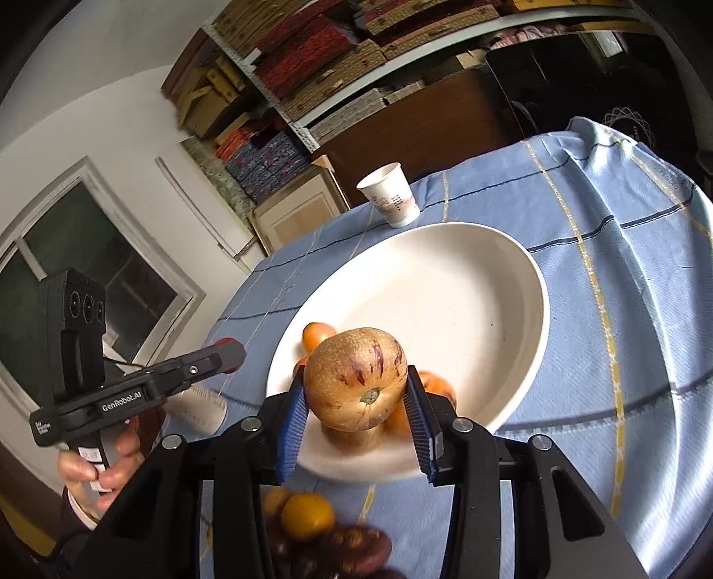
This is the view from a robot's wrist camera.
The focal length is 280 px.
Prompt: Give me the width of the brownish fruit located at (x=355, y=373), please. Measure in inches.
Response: 1.5 in

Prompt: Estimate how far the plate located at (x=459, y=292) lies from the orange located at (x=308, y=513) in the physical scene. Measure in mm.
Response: 213 mm

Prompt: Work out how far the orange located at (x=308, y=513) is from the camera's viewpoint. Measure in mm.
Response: 135 mm

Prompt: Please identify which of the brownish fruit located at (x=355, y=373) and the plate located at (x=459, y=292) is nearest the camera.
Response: the brownish fruit

